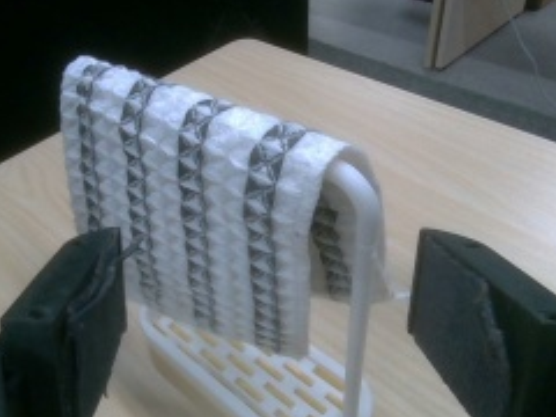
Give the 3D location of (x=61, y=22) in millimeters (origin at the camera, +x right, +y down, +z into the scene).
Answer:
(-525, -452, 1179)

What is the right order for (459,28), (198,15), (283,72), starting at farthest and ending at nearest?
(459,28) → (198,15) → (283,72)

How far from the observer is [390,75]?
183.0 cm

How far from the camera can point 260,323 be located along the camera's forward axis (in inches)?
8.68

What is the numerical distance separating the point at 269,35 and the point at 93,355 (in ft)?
5.28

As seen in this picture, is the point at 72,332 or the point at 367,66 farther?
the point at 367,66

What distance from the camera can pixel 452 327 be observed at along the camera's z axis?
0.291 feet

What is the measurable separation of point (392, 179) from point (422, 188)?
0.085ft

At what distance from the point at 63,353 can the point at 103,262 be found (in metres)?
0.02

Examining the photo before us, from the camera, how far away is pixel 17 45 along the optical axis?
3.687 ft

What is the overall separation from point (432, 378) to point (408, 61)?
174.1cm

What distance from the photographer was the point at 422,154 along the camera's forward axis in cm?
46.8

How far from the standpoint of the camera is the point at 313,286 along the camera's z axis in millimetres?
230

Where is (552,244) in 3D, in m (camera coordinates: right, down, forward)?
(0.194, 0.026, 0.382)

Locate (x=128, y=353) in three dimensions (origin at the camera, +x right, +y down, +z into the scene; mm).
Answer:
(-102, 99, 329)

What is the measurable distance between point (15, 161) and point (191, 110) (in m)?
0.40

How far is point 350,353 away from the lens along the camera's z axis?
8.29 inches

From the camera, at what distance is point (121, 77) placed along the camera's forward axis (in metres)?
0.20

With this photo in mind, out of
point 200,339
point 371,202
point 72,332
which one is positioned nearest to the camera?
point 72,332

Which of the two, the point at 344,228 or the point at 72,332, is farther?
the point at 344,228

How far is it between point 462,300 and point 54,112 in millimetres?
1374

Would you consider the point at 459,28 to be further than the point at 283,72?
Yes

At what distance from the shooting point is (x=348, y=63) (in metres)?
1.91
